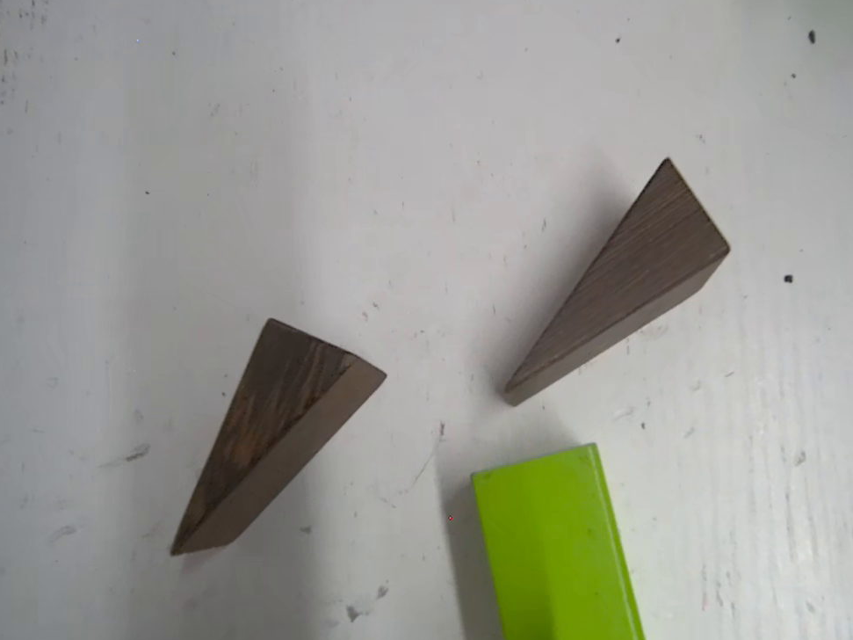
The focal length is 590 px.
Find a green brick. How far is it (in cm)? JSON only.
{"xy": [545, 506], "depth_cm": 13.2}
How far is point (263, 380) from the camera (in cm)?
14.7
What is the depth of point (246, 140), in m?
0.191
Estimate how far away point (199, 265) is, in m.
0.187
